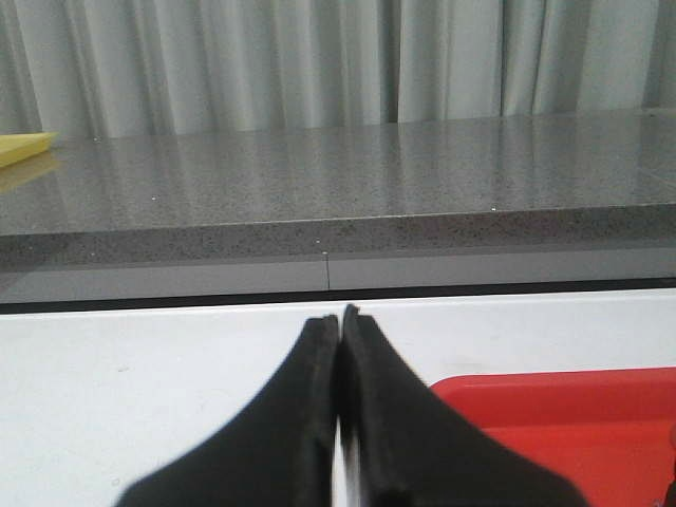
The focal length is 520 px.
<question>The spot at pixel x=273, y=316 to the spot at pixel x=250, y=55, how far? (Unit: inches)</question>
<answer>29.7 in.</answer>
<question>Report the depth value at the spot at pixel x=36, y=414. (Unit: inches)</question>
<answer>16.4 in.</answer>
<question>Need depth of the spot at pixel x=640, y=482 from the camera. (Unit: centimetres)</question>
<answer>32.4 cm.</answer>
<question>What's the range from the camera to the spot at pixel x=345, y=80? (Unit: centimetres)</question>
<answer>116.7 cm.</answer>
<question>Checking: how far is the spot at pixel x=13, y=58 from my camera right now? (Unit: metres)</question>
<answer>1.136 m.</answer>
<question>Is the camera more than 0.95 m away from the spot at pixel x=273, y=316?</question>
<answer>Nope.</answer>
